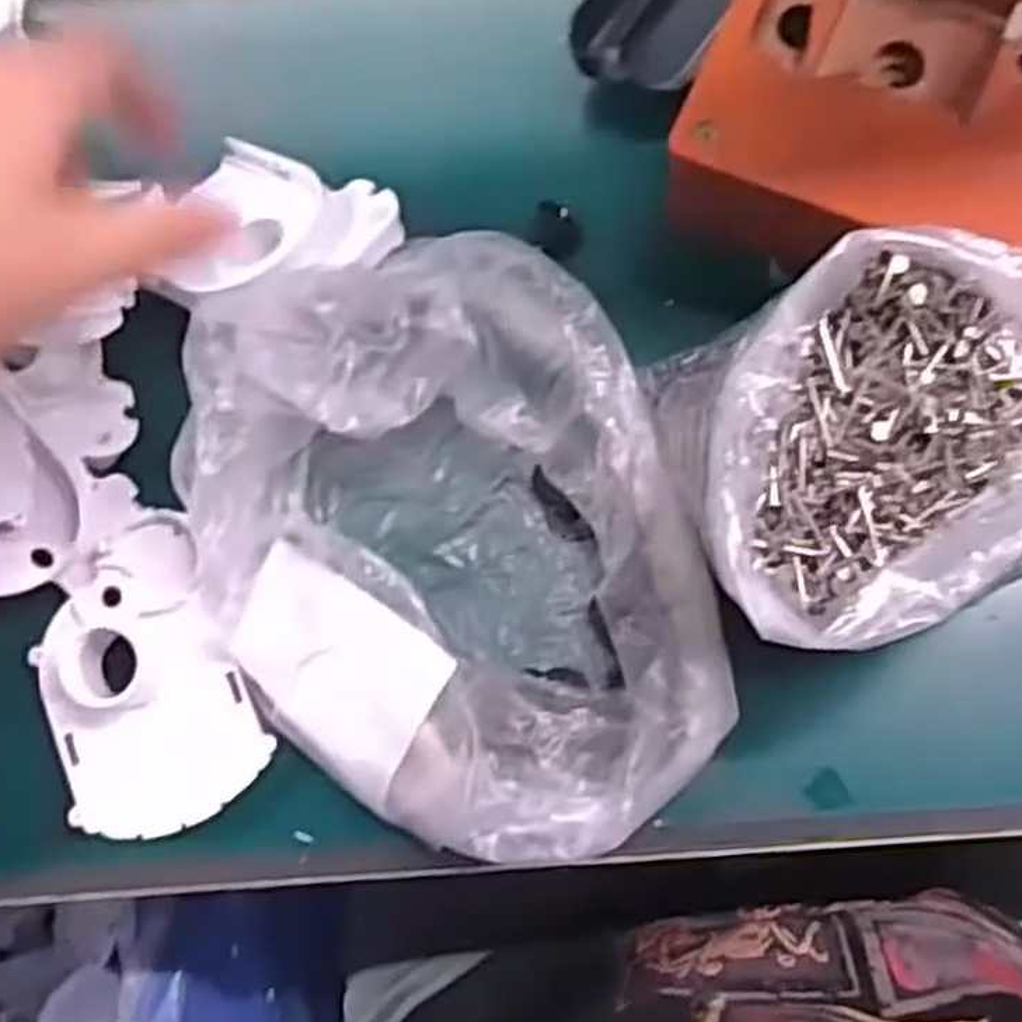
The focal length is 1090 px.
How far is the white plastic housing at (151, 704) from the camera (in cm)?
36.2
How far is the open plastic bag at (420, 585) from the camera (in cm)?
35.6
